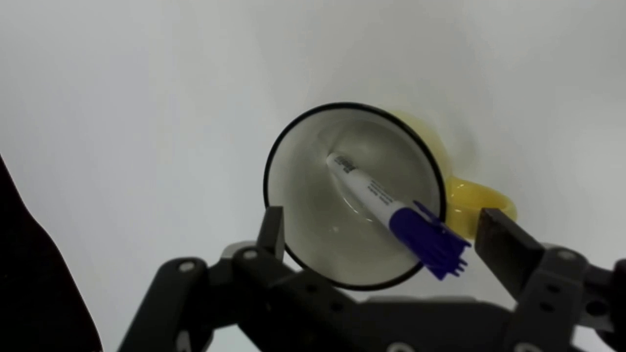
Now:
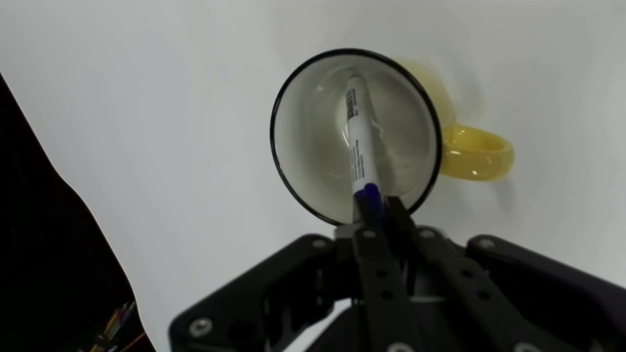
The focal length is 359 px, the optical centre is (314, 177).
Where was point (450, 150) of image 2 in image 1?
[450, 206]
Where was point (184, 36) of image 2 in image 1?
[176, 78]
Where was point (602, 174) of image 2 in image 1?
[601, 234]
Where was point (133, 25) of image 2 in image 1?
[124, 65]
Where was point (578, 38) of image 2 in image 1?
[572, 99]
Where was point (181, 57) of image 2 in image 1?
[171, 99]
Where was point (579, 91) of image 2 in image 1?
[575, 150]
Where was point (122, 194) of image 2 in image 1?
[97, 237]
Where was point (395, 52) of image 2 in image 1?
[391, 104]
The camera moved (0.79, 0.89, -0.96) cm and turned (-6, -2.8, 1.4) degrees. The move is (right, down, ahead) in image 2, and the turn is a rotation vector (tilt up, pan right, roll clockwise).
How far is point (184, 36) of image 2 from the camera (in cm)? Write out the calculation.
Same point in image 1: (176, 78)
Lens distortion: small
Corrected for the turn = (176, 78) rotated by (6, 2.8, -1.4) degrees = (189, 42)
Shift in y = 42 - 36 = 6 px, too small to triangulate
Estimated depth ~ 32.7 cm
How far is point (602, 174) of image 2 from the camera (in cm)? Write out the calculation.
Same point in image 1: (601, 234)
Lens distortion: small
Corrected for the turn = (601, 234) rotated by (6, 2.8, -1.4) degrees = (629, 190)
Shift in x = 629 - 602 = 27 px
Pixels from centre = 629 - 314 = 315 px
Depth = (focal length * move right - pixels from centre * move ahead) / shift = (359 * 0.79 - 315 * (-0.96)) / 27 = (283.61 - (-302.4)) / 27 = 586.01 / 27 = 21.7 cm
